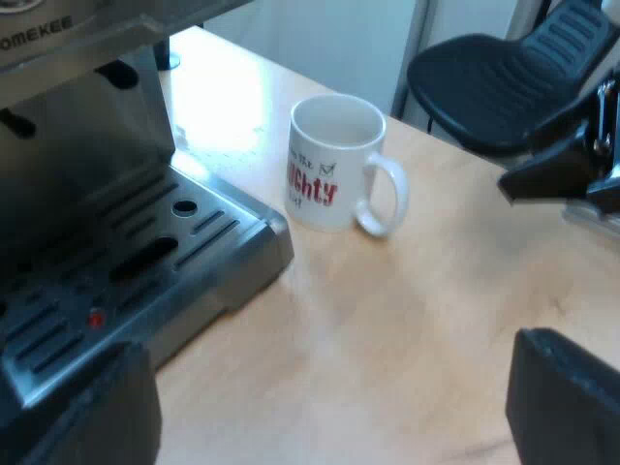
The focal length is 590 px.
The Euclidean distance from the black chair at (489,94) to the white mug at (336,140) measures 67.6 cm.
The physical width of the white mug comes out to 9.5 cm.
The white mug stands 9.3 cm high.
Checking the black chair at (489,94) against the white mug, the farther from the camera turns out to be the black chair.
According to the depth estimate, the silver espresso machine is 41.0 cm from the camera.
